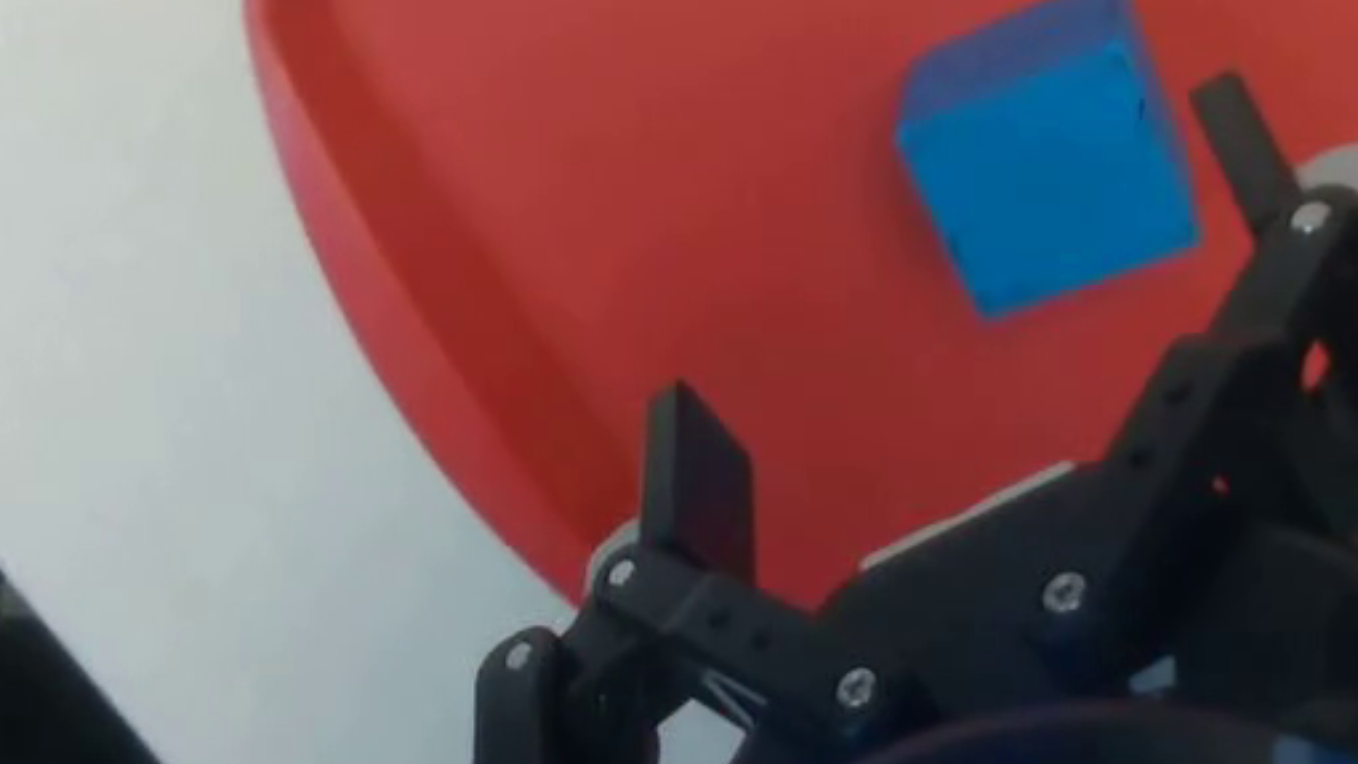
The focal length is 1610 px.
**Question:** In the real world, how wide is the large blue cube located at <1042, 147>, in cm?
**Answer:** 5 cm

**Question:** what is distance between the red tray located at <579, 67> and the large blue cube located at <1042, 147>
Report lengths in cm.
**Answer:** 12 cm

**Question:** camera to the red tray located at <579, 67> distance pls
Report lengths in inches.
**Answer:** 15 in

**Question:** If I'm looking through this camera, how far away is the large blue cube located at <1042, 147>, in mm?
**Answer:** 333 mm

